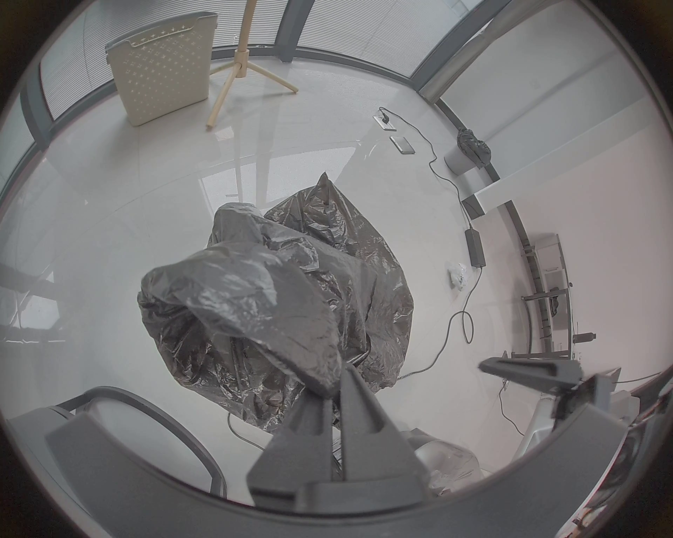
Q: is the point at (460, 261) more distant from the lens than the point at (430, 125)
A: No.
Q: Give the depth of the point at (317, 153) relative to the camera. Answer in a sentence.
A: The depth is 0.575 meters.
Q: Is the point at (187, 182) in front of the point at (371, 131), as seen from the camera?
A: Yes.
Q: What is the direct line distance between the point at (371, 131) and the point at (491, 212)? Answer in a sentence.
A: I get 1.188 meters.
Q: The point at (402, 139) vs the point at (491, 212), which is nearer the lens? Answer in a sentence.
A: I'd say the point at (402, 139).
